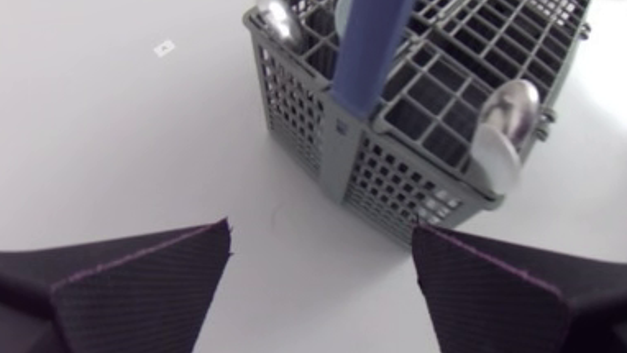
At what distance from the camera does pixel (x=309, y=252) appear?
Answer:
0.247 m
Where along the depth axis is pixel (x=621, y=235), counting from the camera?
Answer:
0.252 m
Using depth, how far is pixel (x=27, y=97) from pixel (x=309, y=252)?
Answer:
0.313 m
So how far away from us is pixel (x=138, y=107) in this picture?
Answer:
0.286 m
